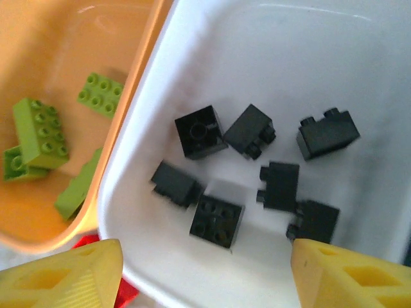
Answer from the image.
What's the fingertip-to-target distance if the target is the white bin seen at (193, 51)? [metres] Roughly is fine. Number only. 0.16
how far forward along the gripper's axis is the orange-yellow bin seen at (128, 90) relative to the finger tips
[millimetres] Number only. 101
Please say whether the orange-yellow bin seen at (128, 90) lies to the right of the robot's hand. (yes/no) No
